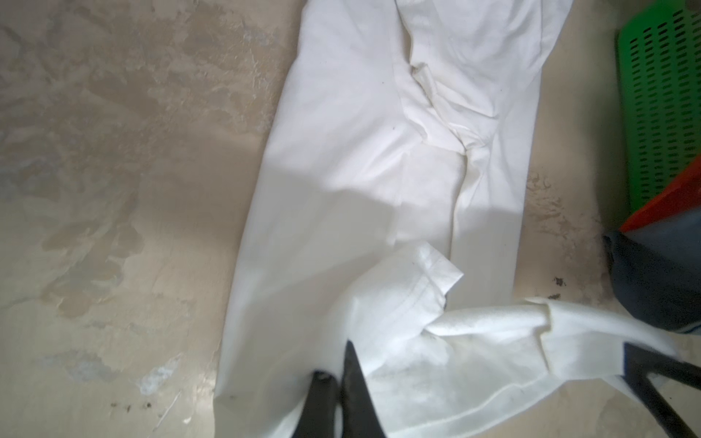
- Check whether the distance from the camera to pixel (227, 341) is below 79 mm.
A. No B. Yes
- A.
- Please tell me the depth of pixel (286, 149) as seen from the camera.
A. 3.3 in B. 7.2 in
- B.
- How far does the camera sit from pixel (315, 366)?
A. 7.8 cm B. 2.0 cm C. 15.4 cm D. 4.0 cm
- A.
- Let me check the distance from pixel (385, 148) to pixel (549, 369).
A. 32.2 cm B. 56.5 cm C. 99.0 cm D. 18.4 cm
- D.
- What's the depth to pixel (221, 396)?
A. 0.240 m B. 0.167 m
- B.
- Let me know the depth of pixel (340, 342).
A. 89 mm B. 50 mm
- A.
